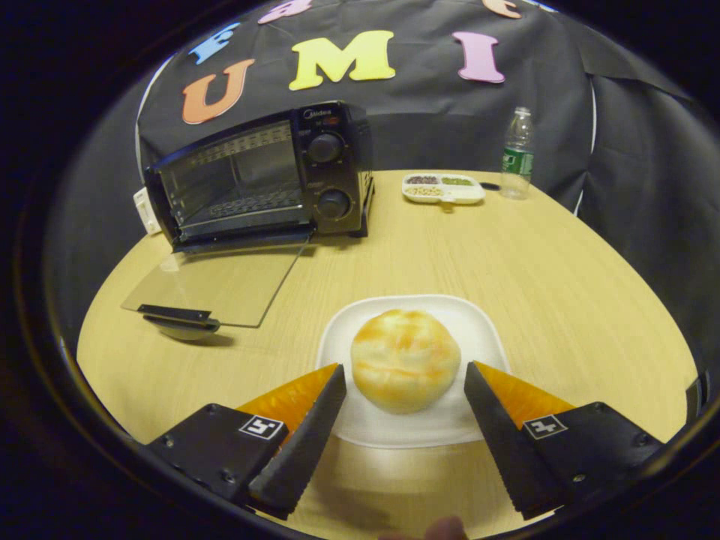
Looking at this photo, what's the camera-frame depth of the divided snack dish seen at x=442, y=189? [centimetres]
Around 40.6cm.

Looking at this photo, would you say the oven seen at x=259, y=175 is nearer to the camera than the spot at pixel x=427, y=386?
no

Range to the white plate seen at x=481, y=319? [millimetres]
Its depth is about 186mm.

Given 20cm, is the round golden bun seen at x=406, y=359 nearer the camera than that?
yes

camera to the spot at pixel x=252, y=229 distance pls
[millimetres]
It's roughly 314mm from the lens.

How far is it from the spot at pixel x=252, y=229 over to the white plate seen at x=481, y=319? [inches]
Roughly 12.2in in a straight line.

